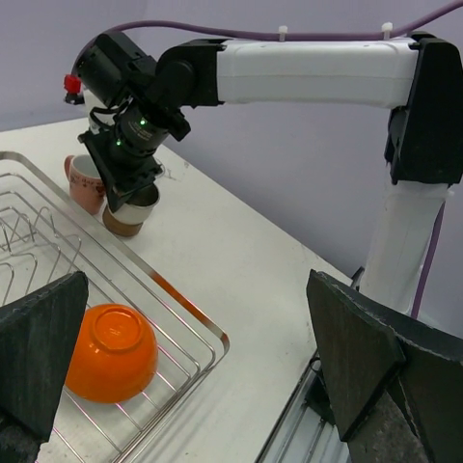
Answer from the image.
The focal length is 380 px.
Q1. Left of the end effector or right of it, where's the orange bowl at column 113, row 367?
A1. It's left for the orange bowl at column 113, row 367.

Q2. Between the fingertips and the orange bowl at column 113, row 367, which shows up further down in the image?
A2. In the image, the orange bowl at column 113, row 367 appears further down.

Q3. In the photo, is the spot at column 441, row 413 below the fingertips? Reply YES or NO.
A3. YES.

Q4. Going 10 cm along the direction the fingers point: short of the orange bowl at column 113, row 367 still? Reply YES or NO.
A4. NO

